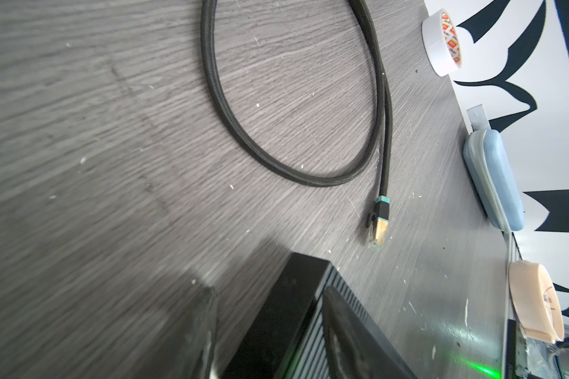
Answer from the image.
Q: How long is a straight line from the fingertips to the white tape roll located at (441, 43)?
A: approximately 0.419 m
